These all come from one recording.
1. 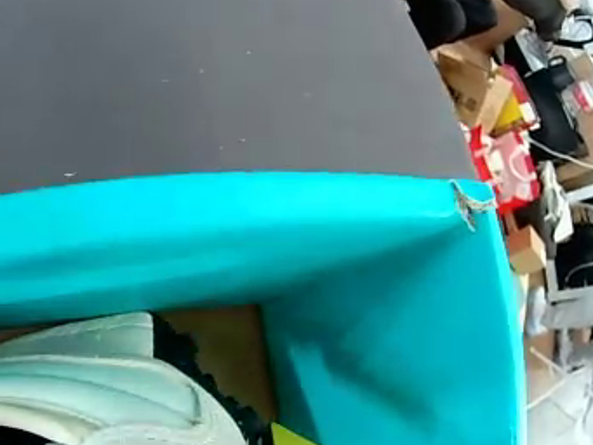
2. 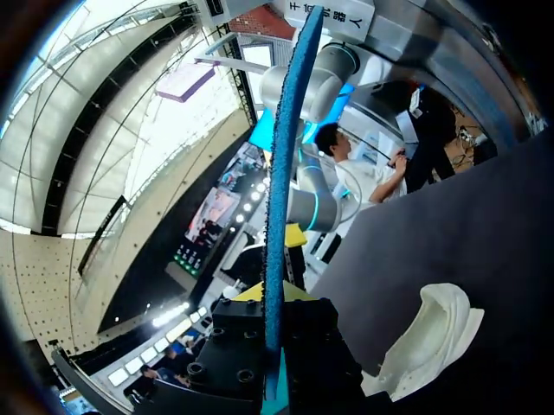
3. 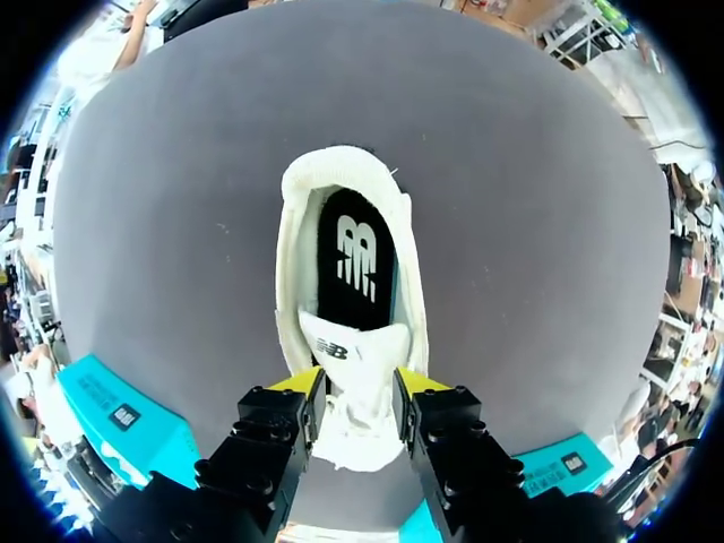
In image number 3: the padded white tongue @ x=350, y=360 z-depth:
4.6 inches
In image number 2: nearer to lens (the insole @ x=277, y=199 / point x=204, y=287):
the insole @ x=277, y=199
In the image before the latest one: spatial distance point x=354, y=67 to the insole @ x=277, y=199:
23.5 inches
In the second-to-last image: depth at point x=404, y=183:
39.0 inches
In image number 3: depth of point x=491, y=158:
7.3 inches
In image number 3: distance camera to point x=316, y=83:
6.9 inches
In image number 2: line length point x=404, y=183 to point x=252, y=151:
259.4 inches
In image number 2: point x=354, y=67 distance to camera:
15.4 inches
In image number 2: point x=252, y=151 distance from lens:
273.6 inches
